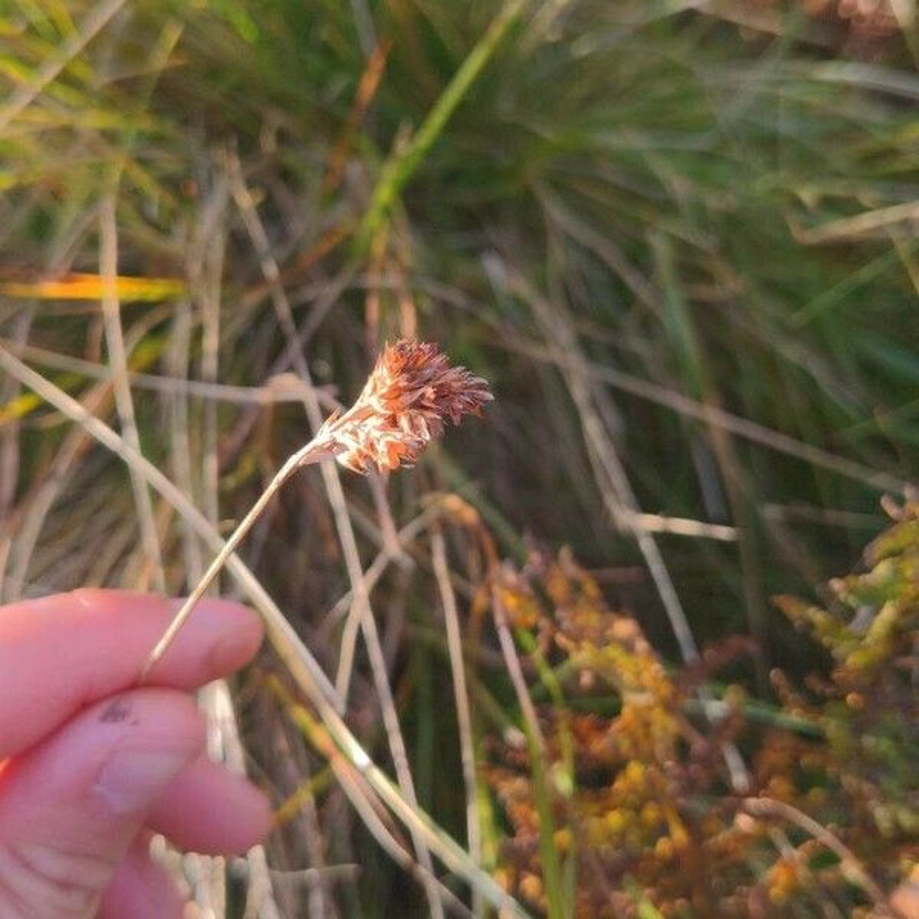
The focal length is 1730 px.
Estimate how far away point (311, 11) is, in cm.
45.4
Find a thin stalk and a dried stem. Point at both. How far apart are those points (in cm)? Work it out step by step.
Thin stalk: pixel (124, 386), depth ≈ 40.2 cm
Dried stem: pixel (458, 699), depth ≈ 38.0 cm
Difference across the image ≈ 10.4 cm
Depth difference = 40.2 - 38.0 = 2.2 cm
Total distance = √(difference across the image² + depth difference²) = √(10.4² + 2.2²) = 10.6 cm
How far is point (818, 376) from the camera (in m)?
0.435
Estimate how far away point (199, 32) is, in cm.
44.5
